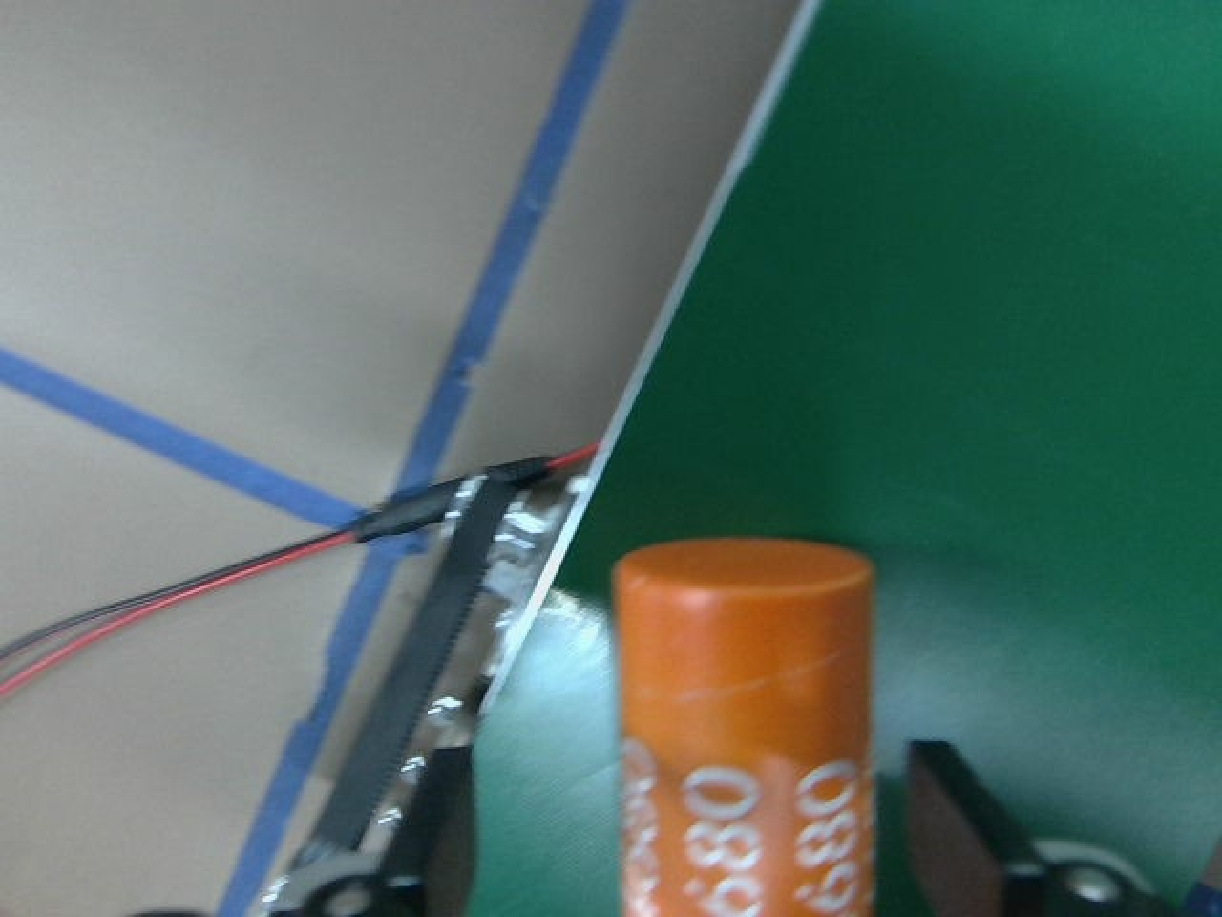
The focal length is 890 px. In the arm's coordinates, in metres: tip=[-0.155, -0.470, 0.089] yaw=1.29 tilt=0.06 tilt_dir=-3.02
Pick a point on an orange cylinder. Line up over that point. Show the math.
Orange cylinder: pixel (745, 631)
Where the gripper would land: (685, 779)
Gap right in the image: about 0.010 m
Gap up in the image: about 0.031 m
Image right, in the arm's axes = (cos(yaw), sin(yaw)) = (cos(1.29), sin(1.29)) = (0.277, 0.961)
Image up, in the arm's axes = (-sin(yaw), cos(yaw)) = (-0.961, 0.277)
Move = gap right * image right + gap up * image up = 0.010 * (0.277, 0.961) + 0.031 * (-0.961, 0.277) = (-0.027, 0.018) m
New position = tip + move = (-0.155, -0.470) + (-0.027, 0.018) = (-0.182, -0.452) m
Distance to move = sqrt((-0.027)^2 + 0.018^2) = 0.032 m
Lined up already (within 0.02 m)? 0.032 >= 0.02, so no
